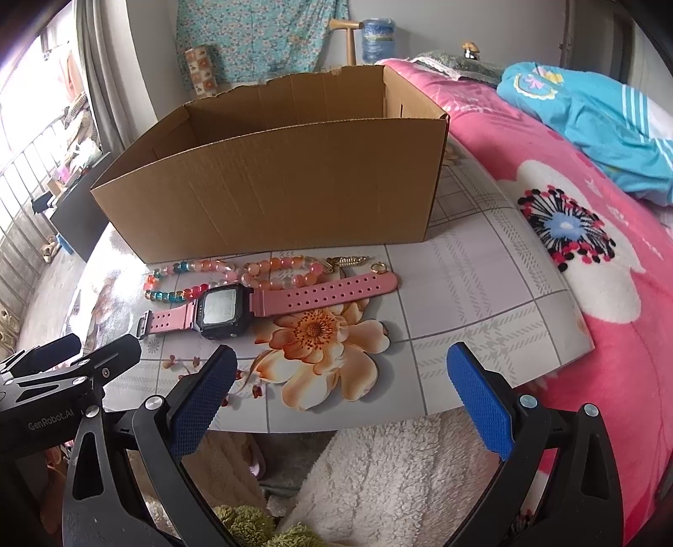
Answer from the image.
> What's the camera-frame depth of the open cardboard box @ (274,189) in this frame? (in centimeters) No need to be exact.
17 centimeters
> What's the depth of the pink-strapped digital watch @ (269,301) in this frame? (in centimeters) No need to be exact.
19 centimeters
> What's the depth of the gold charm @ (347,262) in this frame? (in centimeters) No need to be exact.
21 centimeters
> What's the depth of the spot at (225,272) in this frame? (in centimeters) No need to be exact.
21 centimeters
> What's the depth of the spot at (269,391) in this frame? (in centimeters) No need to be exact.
15 centimeters
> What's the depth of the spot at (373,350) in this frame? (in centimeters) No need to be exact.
17 centimeters
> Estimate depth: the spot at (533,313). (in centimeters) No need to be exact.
15 centimeters
